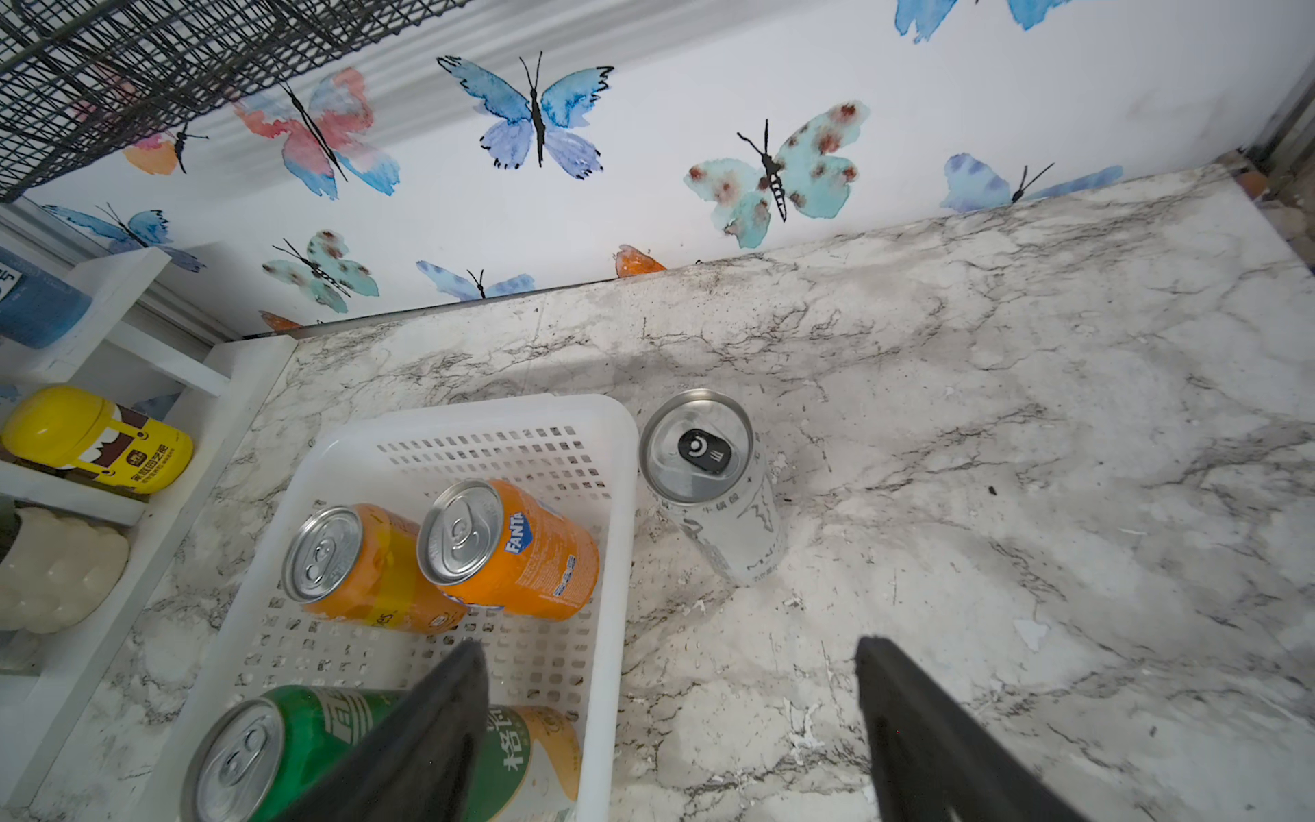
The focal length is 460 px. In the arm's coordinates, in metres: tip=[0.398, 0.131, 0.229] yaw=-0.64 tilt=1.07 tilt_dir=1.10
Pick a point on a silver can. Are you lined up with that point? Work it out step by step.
Silver can: at (700, 446)
Where the gripper would land if lowered straight down: (767, 715)
Gap right in the picture ≈ -0.005 m
Gap up in the picture ≈ 0.090 m
Picture right, in the arm's axes = (cos(yaw), sin(yaw)) = (cos(-0.64), sin(-0.64)) = (0.802, -0.597)
Picture up, in the arm's axes = (-sin(yaw), cos(yaw)) = (0.597, 0.802)
Move = gap right × picture right + gap up × picture up = -0.005 × (0.802, -0.597) + 0.090 × (0.597, 0.802) = (0.050, 0.075) m
Goal = tip + move = (0.398, 0.131) + (0.050, 0.075) = (0.448, 0.206) m
Length of the move = √(0.050² + 0.075²) = 0.090 m
Lined up (within 0.02 m)? 0.090 ≥ 0.02, so no
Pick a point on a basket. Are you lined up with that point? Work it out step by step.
Basket: at (550, 443)
Where the gripper would land if lowered straight down: (767, 715)
Gap right in the picture ≈ -0.121 m
Gap up in the picture ≈ 0.142 m
Picture right, in the arm's axes = (cos(yaw), sin(yaw)) = (cos(-0.64), sin(-0.64)) = (0.802, -0.597)
Picture up, in the arm's axes = (-sin(yaw), cos(yaw)) = (0.597, 0.802)
Move = gap right × picture right + gap up × picture up = -0.121 × (0.802, -0.597) + 0.142 × (0.597, 0.802) = (-0.012, 0.186) m
Goal = tip + move = (0.398, 0.131) + (-0.012, 0.186) = (0.386, 0.317) m
Length of the move = √((-0.012)² + 0.186²) = 0.186 m
Lined up (within 0.02 m)? 0.186 ≥ 0.02, so no
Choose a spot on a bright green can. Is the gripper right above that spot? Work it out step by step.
Bright green can: at (276, 743)
Where the gripper would land if lowered straight down: (767, 715)
Gap right in the picture ≈ -0.227 m
Gap up in the picture ≈ -0.016 m
Picture right, in the arm's axes = (cos(yaw), sin(yaw)) = (cos(-0.64), sin(-0.64)) = (0.802, -0.597)
Picture up, in the arm's axes = (-sin(yaw), cos(yaw)) = (0.597, 0.802)
Move = gap right × picture right + gap up × picture up = -0.227 × (0.802, -0.597) + (-0.016) × (0.597, 0.802) = (-0.192, 0.123) m
Goal = tip + move = (0.398, 0.131) + (-0.192, 0.123) = (0.206, 0.254) m
Length of the move = √((-0.192)² + 0.123²) = 0.228 m
Lined up (within 0.02 m)? 0.228 ≥ 0.02, so no
